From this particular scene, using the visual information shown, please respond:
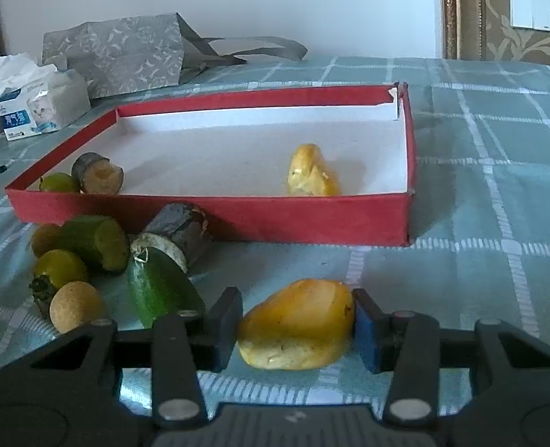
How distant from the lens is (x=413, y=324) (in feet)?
0.291

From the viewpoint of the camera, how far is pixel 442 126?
345 millimetres

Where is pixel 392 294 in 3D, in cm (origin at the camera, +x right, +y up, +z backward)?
(5.8, -3.6, -18.8)

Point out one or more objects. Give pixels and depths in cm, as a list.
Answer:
- red box (211,217): 22.9 cm
- green fruit (58,183): 27.9 cm
- dark stub (179,227): 21.0 cm

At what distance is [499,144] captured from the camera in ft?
0.996

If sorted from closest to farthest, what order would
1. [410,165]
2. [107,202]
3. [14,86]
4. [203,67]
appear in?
[410,165]
[107,202]
[14,86]
[203,67]

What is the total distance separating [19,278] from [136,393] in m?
0.147

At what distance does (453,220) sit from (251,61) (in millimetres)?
557

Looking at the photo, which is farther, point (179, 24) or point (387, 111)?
point (179, 24)

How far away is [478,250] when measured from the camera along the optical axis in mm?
202

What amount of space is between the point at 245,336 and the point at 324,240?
106mm

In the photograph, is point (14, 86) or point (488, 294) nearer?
point (488, 294)

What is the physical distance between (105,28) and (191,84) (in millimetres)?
187

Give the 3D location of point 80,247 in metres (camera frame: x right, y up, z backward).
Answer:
(-0.116, -0.015, -0.216)

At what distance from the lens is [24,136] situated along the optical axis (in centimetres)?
53.1

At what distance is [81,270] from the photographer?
20.6 centimetres

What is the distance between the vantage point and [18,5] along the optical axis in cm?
89.3

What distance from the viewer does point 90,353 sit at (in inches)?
2.92
